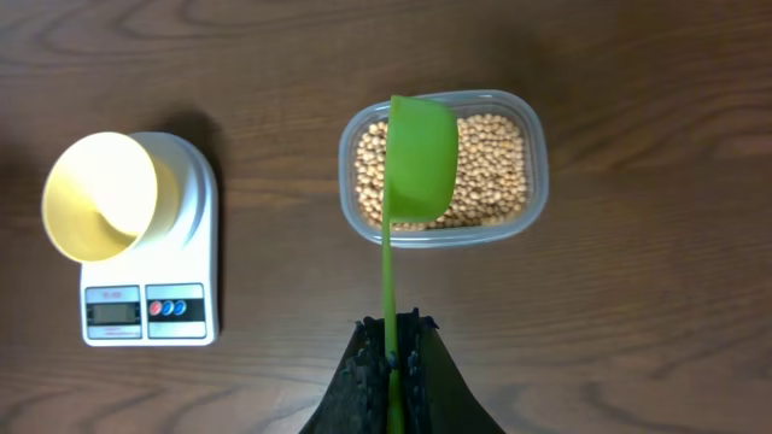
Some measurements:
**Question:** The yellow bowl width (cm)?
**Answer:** roughly 12.1 cm

